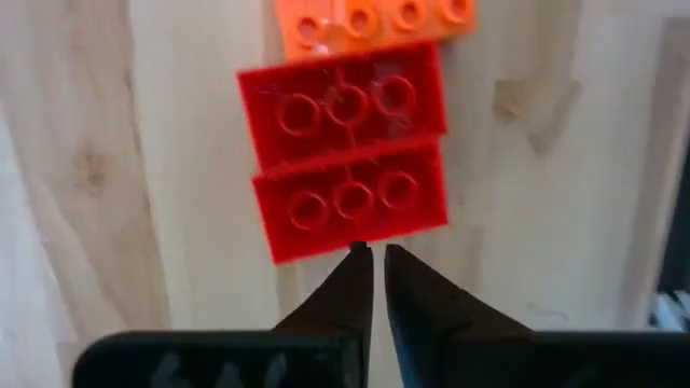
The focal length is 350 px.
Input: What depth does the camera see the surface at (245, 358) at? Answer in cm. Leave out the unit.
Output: 3.5
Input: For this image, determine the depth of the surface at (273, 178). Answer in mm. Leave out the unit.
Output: 111
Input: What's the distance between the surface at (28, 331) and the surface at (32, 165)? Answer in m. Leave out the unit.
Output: 0.066
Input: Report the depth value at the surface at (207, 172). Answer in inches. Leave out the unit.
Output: 5.1
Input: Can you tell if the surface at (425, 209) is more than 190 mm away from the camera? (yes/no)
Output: No
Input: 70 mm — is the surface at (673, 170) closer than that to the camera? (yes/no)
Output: No
